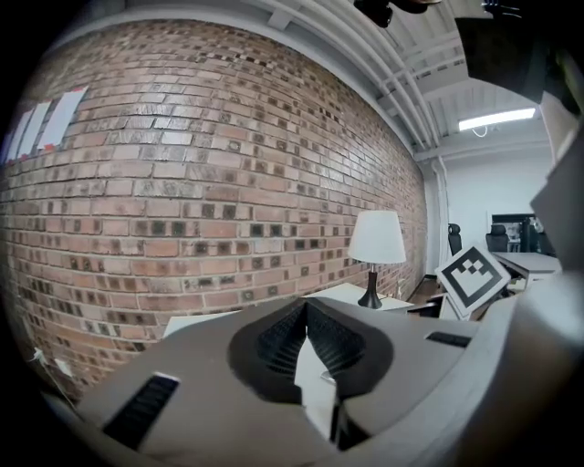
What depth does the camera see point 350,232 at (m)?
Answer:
Estimated at 0.752 m.
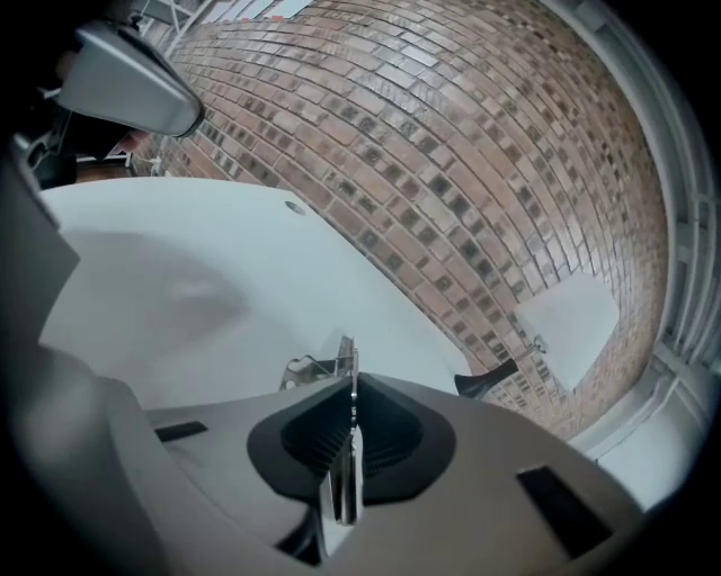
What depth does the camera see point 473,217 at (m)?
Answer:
Estimated at 0.386 m.
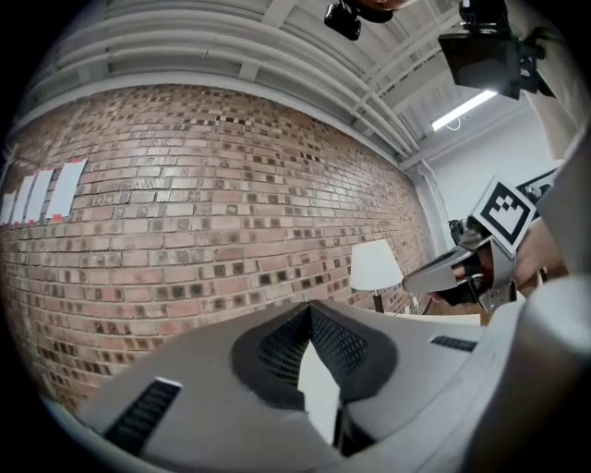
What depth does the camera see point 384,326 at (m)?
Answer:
Estimated at 0.060 m.
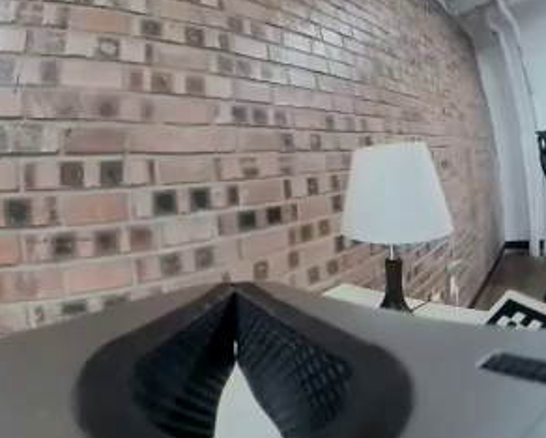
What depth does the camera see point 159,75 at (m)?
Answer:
Estimated at 0.461 m.
